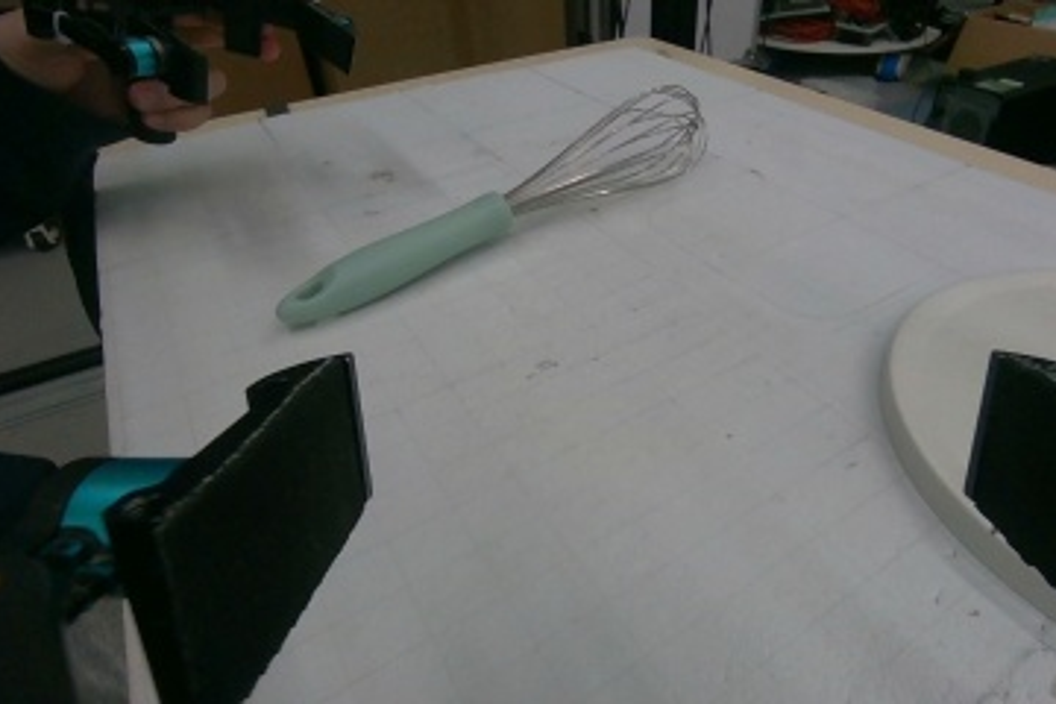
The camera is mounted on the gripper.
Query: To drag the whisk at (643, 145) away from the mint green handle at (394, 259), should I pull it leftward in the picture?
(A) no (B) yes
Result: (A) no
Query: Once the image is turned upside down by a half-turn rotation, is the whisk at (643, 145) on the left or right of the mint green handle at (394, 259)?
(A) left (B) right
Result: (A) left
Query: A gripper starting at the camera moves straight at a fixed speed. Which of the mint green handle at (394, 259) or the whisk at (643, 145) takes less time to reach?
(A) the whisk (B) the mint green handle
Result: (B) the mint green handle
